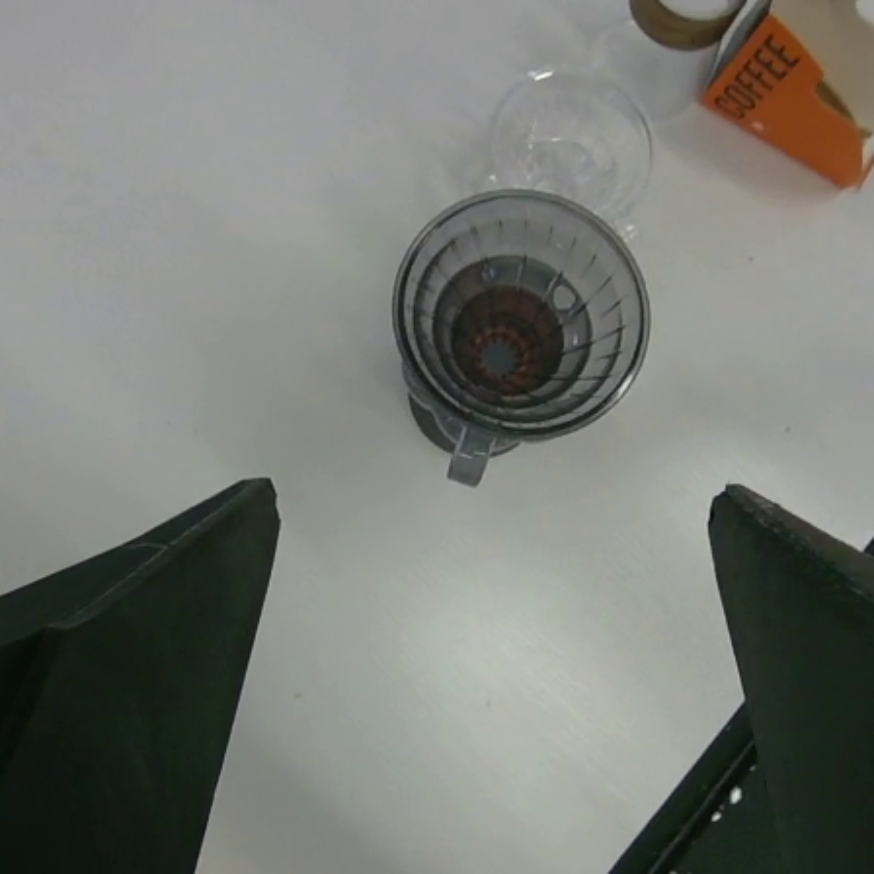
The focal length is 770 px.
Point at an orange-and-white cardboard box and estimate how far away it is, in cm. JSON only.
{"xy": [810, 75], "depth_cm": 46.6}
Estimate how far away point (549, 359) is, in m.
0.362
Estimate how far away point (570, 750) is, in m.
0.485
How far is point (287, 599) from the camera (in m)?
0.481
